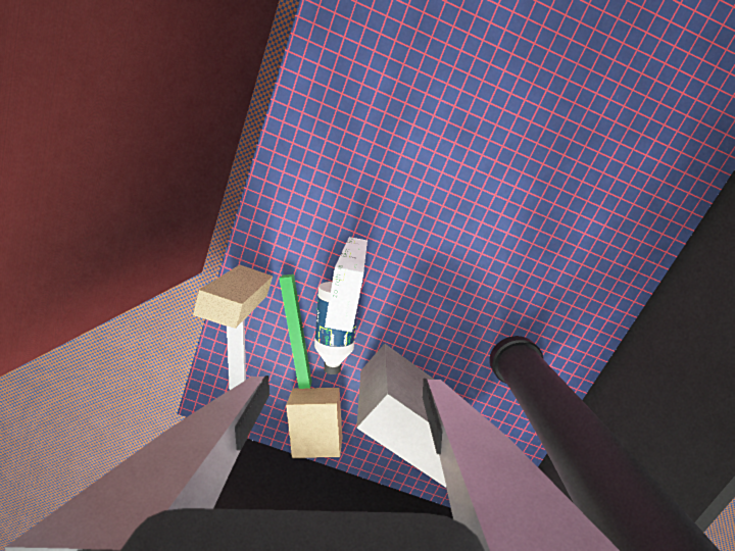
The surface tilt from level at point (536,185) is 0°.
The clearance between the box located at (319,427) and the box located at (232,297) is 0.188 meters.
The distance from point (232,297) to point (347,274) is 0.189 meters.
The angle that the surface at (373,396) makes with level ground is 90°.
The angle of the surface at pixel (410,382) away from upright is 0°.
